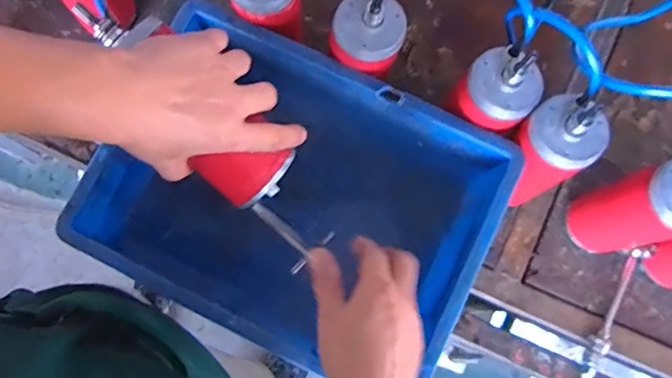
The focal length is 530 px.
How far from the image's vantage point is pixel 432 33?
0.744 metres

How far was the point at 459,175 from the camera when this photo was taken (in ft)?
2.011

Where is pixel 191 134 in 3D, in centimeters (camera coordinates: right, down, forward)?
(-10.7, -4.0, 39.0)

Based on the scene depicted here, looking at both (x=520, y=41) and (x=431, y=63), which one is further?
(x=431, y=63)

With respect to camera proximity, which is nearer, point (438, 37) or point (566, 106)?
point (566, 106)

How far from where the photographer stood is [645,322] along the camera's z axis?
673 millimetres

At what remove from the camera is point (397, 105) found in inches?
22.48

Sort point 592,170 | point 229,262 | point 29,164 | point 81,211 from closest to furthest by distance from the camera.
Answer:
point 81,211, point 229,262, point 592,170, point 29,164

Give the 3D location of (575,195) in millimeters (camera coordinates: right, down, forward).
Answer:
(300, 9, 692)

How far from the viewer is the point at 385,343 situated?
0.407m

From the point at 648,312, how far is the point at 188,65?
61.8 centimetres

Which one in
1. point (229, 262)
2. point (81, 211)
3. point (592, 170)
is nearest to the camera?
point (81, 211)

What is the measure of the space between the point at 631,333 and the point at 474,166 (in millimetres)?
300

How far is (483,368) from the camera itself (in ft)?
4.532

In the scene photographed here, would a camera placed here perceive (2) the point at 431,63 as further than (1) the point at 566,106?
Yes

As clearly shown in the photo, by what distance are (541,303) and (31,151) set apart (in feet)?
4.581

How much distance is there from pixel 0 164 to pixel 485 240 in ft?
4.683

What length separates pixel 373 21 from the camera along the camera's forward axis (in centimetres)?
54.7

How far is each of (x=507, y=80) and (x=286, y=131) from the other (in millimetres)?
232

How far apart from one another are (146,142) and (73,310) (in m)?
0.186

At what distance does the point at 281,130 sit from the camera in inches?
18.00

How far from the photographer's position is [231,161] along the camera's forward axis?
44.9cm

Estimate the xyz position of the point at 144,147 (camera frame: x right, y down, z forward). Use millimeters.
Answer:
(-139, -30, 379)
